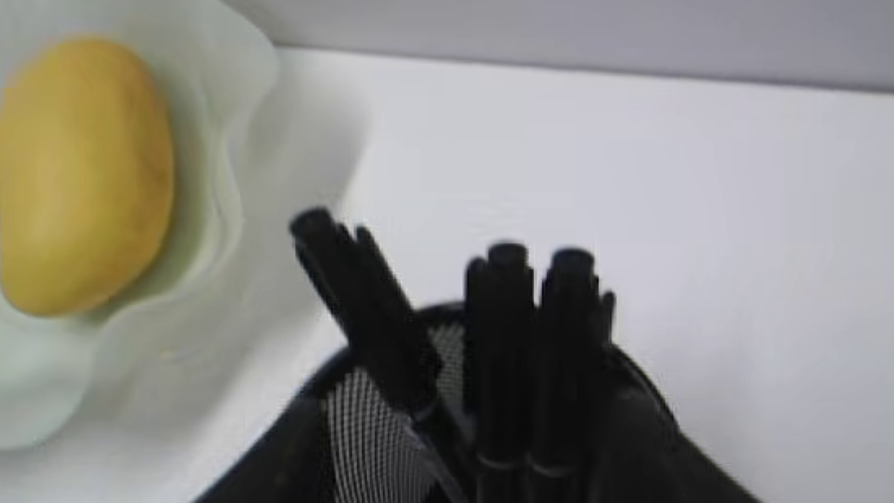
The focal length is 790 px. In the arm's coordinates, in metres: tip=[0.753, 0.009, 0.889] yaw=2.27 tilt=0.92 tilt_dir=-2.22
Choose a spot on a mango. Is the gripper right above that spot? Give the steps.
Mango: at (80, 174)
Spot straight below the gripper: (506, 493)
Error right in the image ≈ -0.158 m
Error up in the image ≈ 0.133 m
Image right, in the arm's axes = (cos(yaw), sin(yaw)) = (cos(2.27), sin(2.27)) = (-0.644, 0.765)
Image up, in the arm's axes = (-sin(yaw), cos(yaw)) = (-0.765, -0.644)
Move = error right × image right + error up × image up = -0.158 × (-0.644, 0.765) + 0.133 × (-0.765, -0.644) = (0.000, -0.207) m
Goal = tip + move = (0.753, 0.009) + (0.000, -0.207) = (0.753, -0.198) m
Length of the move = √(0.000² + (-0.207)²) = 0.207 m
Lined up (within 0.02 m)? 0.207 ≥ 0.02, so no
